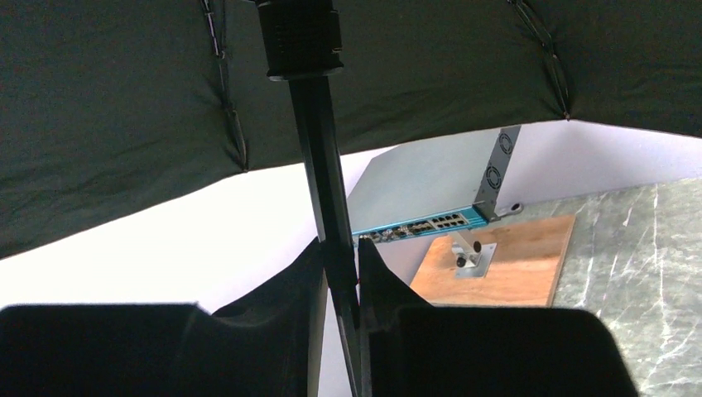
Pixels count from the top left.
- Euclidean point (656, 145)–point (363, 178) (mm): 600
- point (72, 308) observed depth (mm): 33
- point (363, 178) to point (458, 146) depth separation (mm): 273
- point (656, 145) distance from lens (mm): 606
